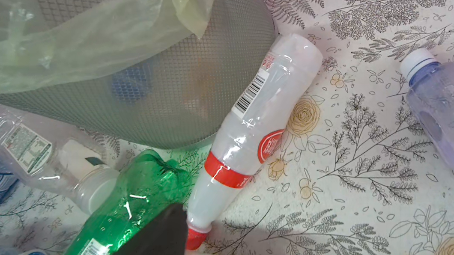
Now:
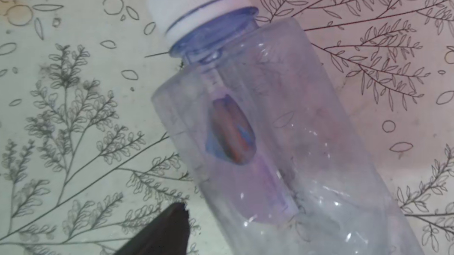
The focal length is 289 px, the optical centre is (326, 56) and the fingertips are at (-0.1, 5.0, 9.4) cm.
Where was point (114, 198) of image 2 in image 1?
[376, 158]
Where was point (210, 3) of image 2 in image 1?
[422, 61]
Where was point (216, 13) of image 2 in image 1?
[426, 64]
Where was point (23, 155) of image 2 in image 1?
[340, 137]
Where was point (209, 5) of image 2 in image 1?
[422, 62]
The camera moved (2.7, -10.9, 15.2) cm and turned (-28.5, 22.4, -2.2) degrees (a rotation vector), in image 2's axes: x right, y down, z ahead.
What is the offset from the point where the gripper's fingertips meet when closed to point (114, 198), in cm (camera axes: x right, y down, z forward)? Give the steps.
Same point in image 1: (376, 158)
Lens distortion: small
With the camera's turn undone = (376, 158) rotated by (28.5, -22.4, 2.2) degrees = (258, 8)
Disparity in y = 8 - 198 = -190 px
Pixels from centre = 8 - 56 = -48 px
Depth = (focal length · move down - pixels from centre · move ahead) / disparity = (289 · (-10.9) - (-48) · 15.2) / (-190) = (-3150.1 - (-729.6)) / (-190) = -2420.5 / (-190) = 12.7 cm
Right of the camera ≈ -9.3 cm
Down from the camera ≈ 5.9 cm
From the fingertips = (right, down, depth) - fingertips = (-9.3, 5.9, 12.7) - (-0.1, 5.0, 9.4) = (-9.2, 0.9, 3.3) cm
Is that point where the fingertips would close? no
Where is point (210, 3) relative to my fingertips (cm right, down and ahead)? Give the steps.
Same point in image 1: (422, 61)
Lens distortion: small
With the camera's turn undone = (422, 61) rotated by (28.5, -22.4, 2.2) degrees = (310, -91)
Disparity in x = 310 - 210 = 100 px
Pixels from centre = 310 - 326 = -16 px
Depth = (focal length · move right - pixels from centre · move ahead) / disparity = (289 · 2.7 - (-16) · 15.2) / 100 = (780.3 - (-243.2)) / 100 = 1023.5 / 100 = 10.2 cm
Right of the camera = (x - centre x) · depth / focal length = (210 - 326) · 10.2 / 289 = -4.1 cm
Down from the camera = (y - centre y) · depth / focal length = (3 - 56) · 10.2 / 289 = -1.9 cm
From the fingertips = (right, down, depth) - fingertips = (-4.1, -1.9, 10.2) - (-0.1, 5.0, 9.4) = (-4.0, -6.9, 0.8) cm
Is that point where the fingertips would close? no
